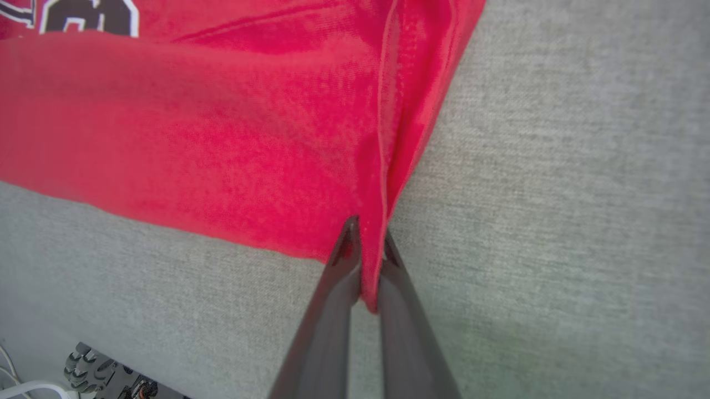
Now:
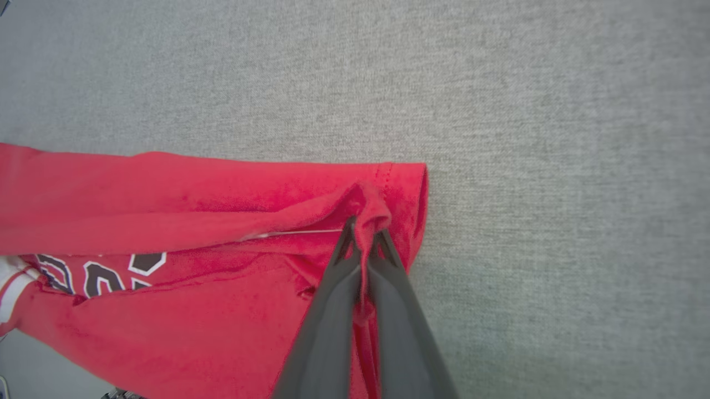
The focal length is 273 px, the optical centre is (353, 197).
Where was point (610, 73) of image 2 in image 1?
out of view
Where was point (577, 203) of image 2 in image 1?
[644, 242]
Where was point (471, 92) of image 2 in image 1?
[541, 74]
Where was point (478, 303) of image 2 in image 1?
[499, 338]
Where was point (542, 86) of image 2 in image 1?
[638, 81]
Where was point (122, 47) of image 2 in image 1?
out of view
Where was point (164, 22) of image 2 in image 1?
out of view
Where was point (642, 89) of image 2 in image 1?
out of view
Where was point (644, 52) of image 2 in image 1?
out of view
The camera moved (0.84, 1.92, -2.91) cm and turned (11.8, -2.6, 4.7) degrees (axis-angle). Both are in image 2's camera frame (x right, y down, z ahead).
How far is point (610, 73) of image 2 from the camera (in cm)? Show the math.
Match in image 1: out of view, so can't triangulate
Estimated depth ≈ 9.8 cm
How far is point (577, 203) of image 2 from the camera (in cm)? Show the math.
Match in image 1: (644, 242)
Lens distortion: too large to triangulate
Estimated depth ≈ 9.8 cm
